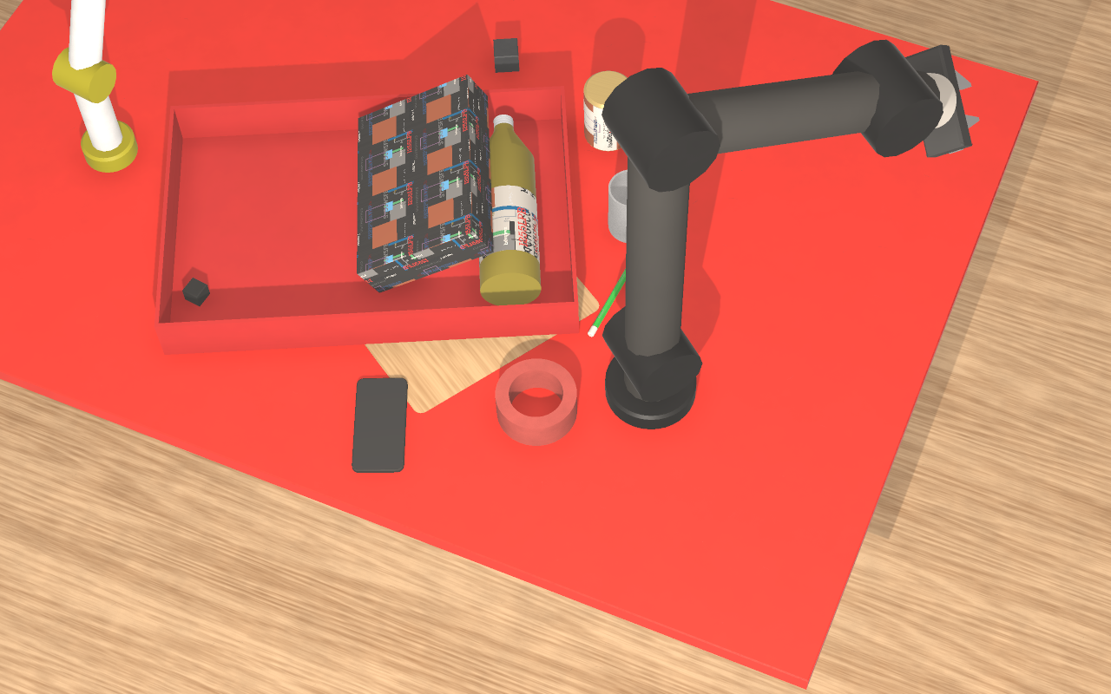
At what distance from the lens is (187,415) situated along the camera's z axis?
2.730 m

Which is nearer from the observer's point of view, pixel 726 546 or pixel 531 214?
pixel 726 546

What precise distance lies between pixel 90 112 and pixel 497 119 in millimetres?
606

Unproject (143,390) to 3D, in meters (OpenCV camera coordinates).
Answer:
(-0.588, 0.063, 2.753)

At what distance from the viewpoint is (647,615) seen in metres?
2.552

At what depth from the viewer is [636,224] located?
2.345 m

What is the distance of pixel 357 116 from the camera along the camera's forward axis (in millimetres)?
2967

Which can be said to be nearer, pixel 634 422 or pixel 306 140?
pixel 634 422

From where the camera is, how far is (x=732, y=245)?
2.865 meters

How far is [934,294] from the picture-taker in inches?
110.69

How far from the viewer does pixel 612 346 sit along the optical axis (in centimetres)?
263.5

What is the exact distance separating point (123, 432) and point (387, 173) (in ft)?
2.884

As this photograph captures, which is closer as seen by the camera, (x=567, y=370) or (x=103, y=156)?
(x=567, y=370)

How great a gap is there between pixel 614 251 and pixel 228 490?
2.996ft

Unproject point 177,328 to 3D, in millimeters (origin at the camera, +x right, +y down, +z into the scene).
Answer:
(-535, -26, 2727)

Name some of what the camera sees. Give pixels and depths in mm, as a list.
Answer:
- block [506, 55]: 3020 mm
- box [424, 185]: 2800 mm

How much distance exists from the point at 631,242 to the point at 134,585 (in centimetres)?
130.9

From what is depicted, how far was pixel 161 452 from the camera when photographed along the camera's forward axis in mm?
3405
